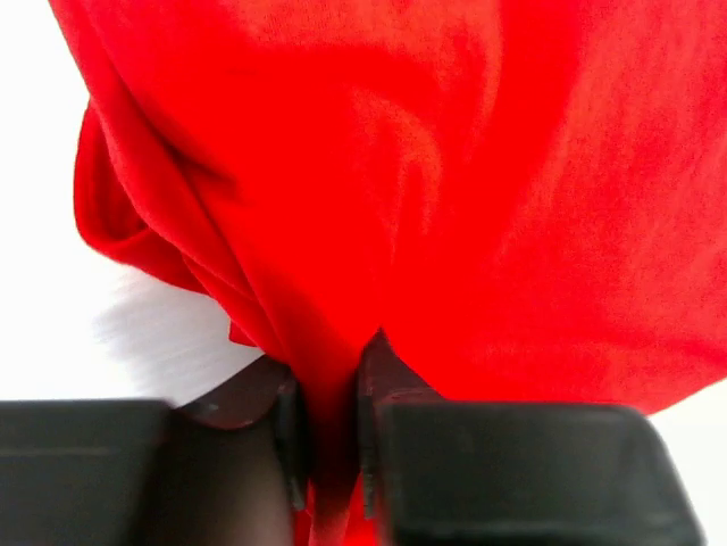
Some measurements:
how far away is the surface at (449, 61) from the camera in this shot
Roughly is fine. 5 in
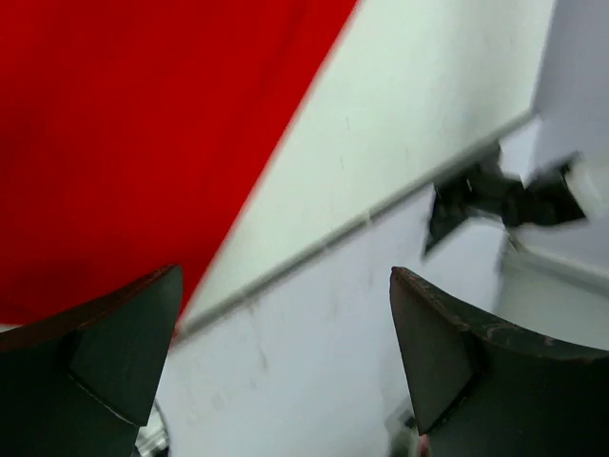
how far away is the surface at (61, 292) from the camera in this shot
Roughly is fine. 8 in
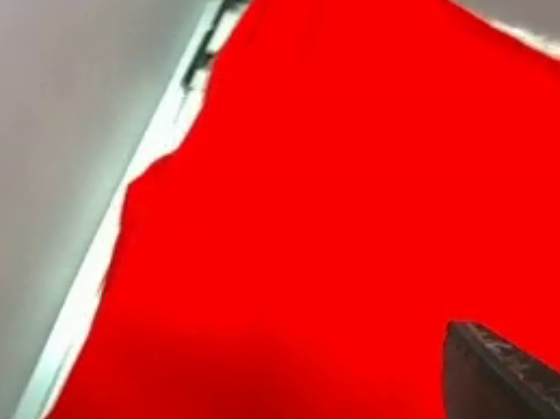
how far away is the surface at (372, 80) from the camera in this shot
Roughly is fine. 13 in
